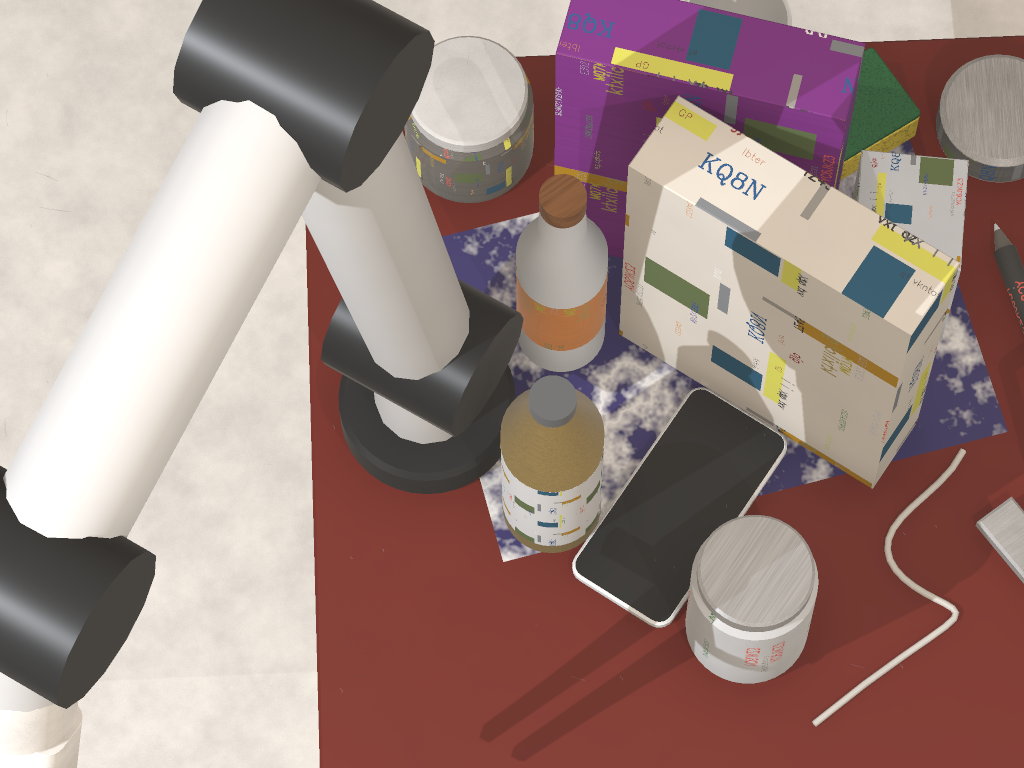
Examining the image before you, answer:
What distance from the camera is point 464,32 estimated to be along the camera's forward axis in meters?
3.51

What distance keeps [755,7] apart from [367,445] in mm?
403

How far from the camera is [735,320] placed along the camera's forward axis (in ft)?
8.02

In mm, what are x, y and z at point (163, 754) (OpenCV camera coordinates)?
(-300, 319, 3268)

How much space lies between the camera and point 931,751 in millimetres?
2491

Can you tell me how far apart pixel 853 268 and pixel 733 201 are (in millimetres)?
84

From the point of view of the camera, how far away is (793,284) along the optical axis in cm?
233.3

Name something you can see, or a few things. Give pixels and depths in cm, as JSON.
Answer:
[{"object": "box", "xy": [780, 291], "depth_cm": 235.6}, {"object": "jar", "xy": [472, 121], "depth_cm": 254.7}]

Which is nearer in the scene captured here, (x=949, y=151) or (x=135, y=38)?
(x=949, y=151)

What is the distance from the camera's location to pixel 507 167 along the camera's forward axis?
8.497 ft

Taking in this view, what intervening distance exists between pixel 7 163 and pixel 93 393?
1628 millimetres

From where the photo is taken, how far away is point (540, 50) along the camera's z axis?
3.50m

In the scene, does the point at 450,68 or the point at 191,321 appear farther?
the point at 450,68

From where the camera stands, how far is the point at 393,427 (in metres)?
2.53

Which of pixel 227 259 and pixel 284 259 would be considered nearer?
pixel 227 259

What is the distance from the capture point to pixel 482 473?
8.371 feet

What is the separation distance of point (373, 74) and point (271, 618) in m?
1.51

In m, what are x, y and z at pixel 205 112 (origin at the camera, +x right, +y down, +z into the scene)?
(-0.152, -0.135, 1.887)
